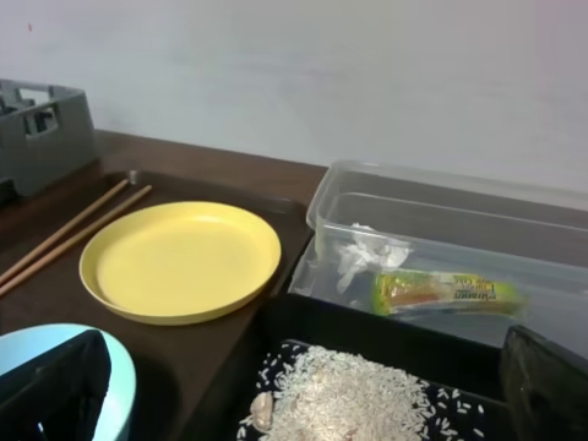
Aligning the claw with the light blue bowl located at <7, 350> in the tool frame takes 0.18m to the left and 0.10m down.
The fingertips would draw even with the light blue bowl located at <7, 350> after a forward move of 0.11m.
